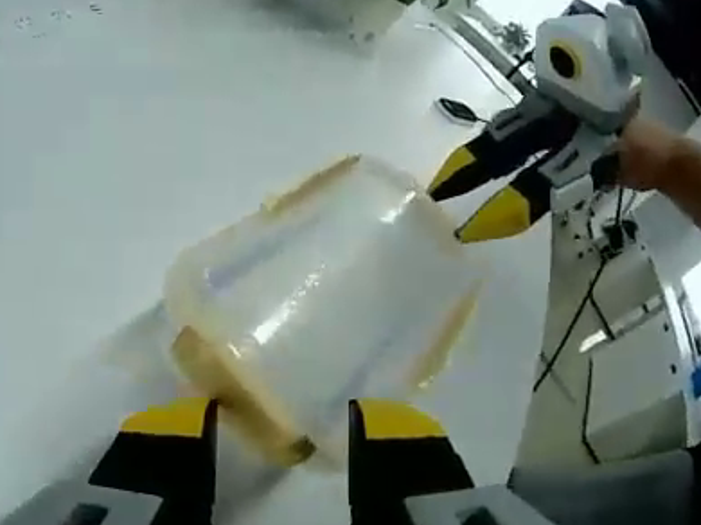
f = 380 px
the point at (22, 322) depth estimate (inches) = 5.2
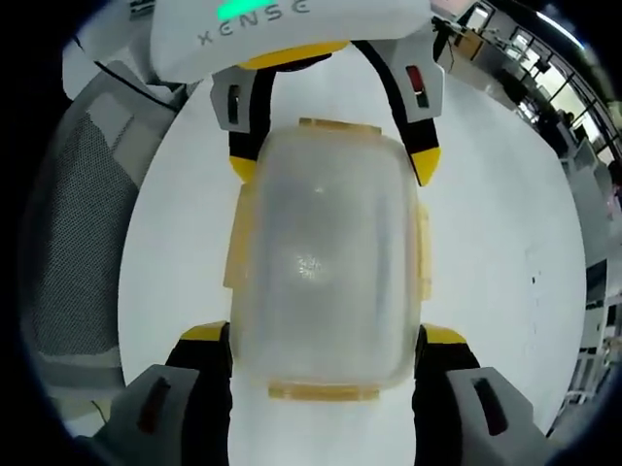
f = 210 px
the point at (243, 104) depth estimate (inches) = 3.6
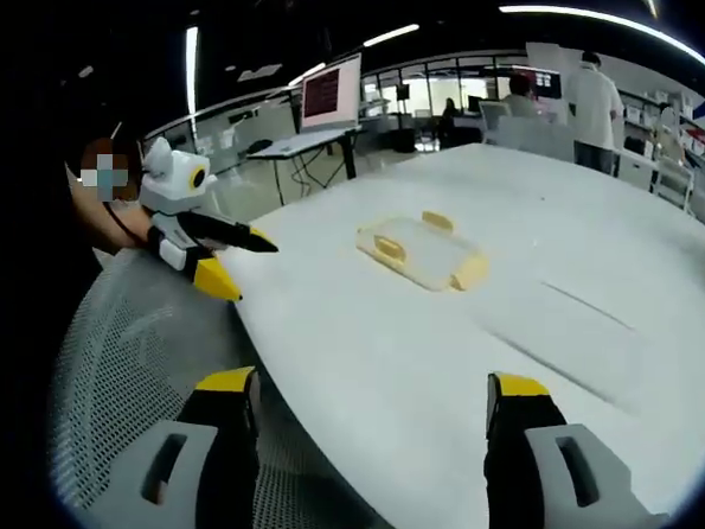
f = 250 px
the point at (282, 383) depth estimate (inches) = 8.3
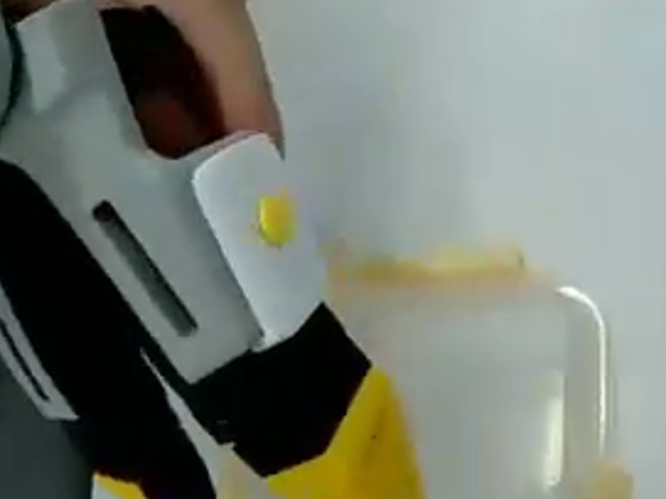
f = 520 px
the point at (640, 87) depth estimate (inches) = 9.1
